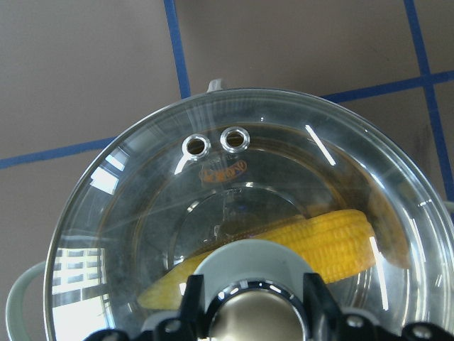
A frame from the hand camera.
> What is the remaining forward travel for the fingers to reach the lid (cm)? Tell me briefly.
10.9cm ahead.
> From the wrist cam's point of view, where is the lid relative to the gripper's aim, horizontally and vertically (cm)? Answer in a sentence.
I'd say 1.7cm left and 5.2cm up.
